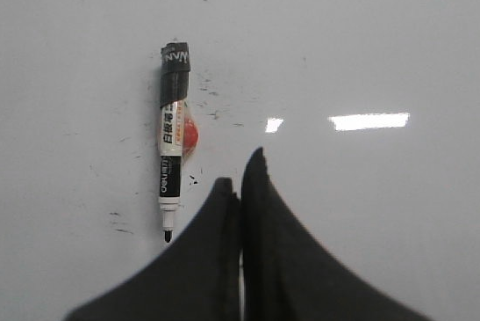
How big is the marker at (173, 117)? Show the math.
Actual size: about 13.0 cm
Edge pixels: (172, 230), (175, 43)
Size in pixels = sqrt((175 - 172)^2 + (230 - 43)^2) = 187 px
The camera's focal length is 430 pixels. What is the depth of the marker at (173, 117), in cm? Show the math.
Depth = focal length * actual size / size in pixels = 430 * 13.0 / 187 = 29.9 cm
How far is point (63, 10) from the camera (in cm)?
33.4
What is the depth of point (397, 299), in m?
0.317
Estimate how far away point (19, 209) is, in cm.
31.9
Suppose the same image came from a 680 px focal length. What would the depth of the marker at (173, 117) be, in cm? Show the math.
Depth = focal length * actual size / size in pixels = 680 * 13.0 / 187 = 47.3 cm
